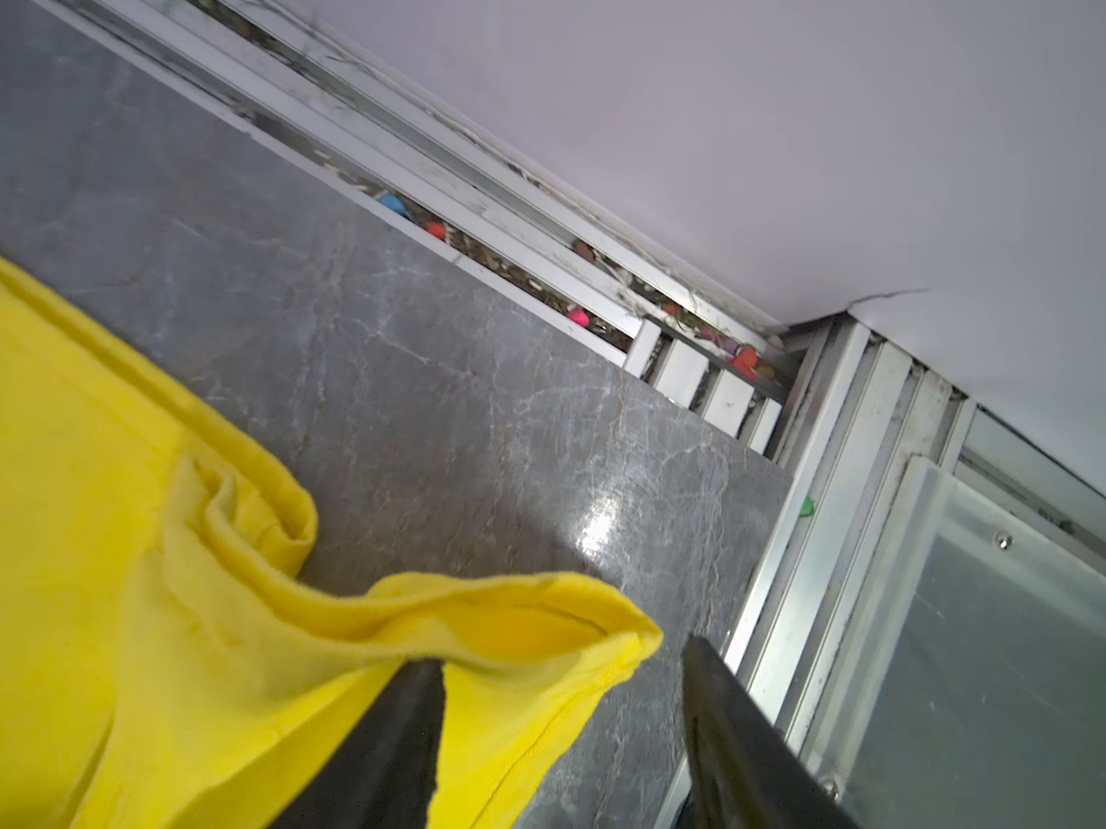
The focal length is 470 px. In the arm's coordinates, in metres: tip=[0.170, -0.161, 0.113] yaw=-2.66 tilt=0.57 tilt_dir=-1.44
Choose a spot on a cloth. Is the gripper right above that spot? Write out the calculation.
Cloth: at (129, 680)
Spot straight below the gripper: (505, 553)
Gap right in the picture ≈ -0.125 m
Gap up in the picture ≈ -0.030 m
Picture right, in the arm's axes = (cos(yaw), sin(yaw)) = (cos(-2.66), sin(-2.66)) = (-0.886, -0.463)
Picture up, in the arm's axes = (-sin(yaw), cos(yaw)) = (0.463, -0.886)
Move = gap right × picture right + gap up × picture up = -0.125 × (-0.886, -0.463) + (-0.030) × (0.463, -0.886) = (0.097, 0.084) m
Goal = tip + move = (0.170, -0.161) + (0.097, 0.084) = (0.267, -0.077) m
Length of the move = √(0.097² + 0.084²) = 0.128 m
Lined up (within 0.02 m)? 0.128 ≥ 0.02, so no
